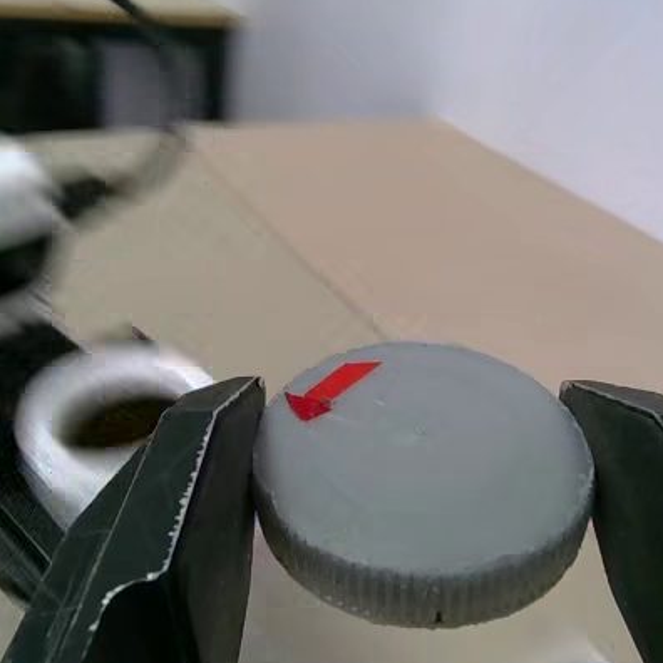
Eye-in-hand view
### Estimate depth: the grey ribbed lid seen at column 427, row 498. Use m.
approximately 0.083 m

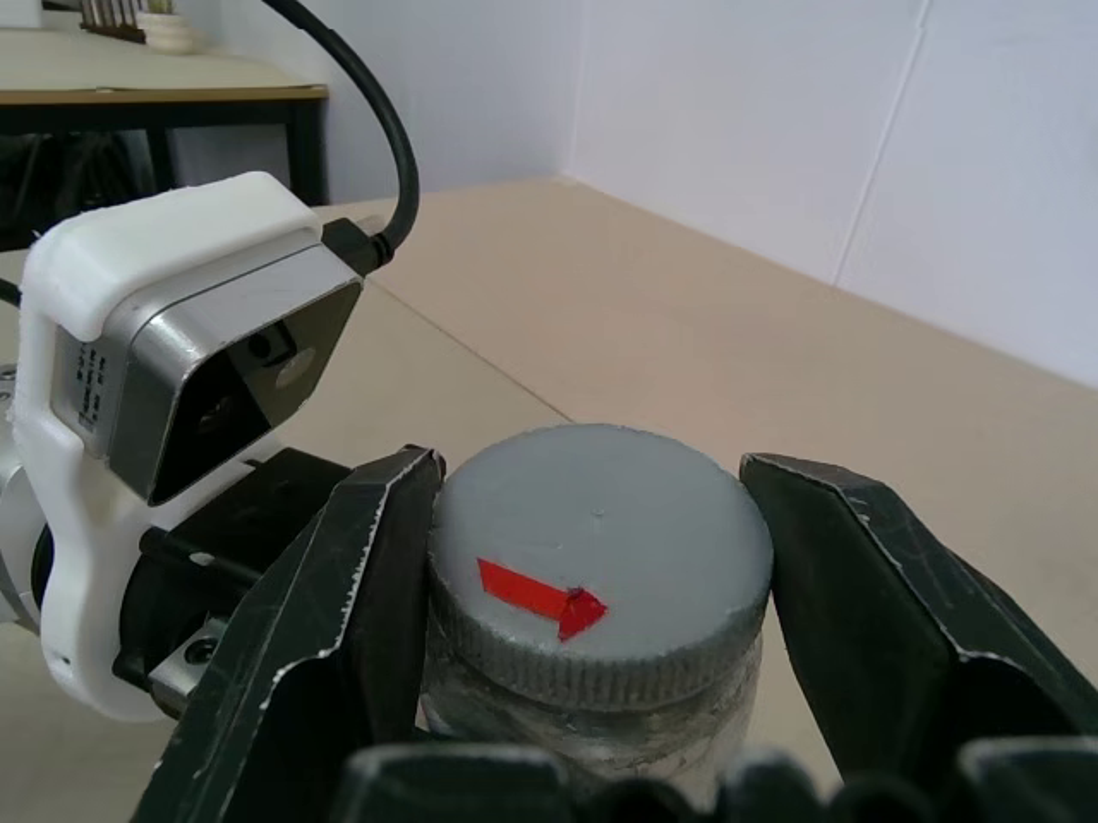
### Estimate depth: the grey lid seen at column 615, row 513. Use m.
approximately 0.092 m

